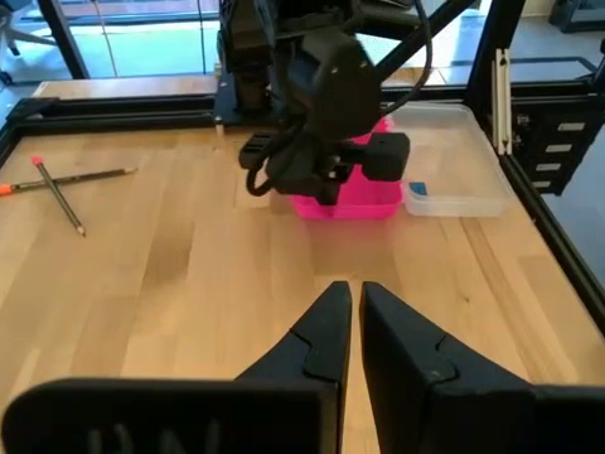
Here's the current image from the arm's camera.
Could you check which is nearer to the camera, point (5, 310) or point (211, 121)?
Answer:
point (5, 310)
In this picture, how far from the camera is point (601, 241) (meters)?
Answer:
around 1.572 m
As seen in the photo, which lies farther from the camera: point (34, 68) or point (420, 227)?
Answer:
point (34, 68)
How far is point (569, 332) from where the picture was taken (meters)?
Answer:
around 0.397 m
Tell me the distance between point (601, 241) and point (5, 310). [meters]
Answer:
around 1.888 m
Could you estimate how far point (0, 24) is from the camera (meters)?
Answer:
around 2.593 m
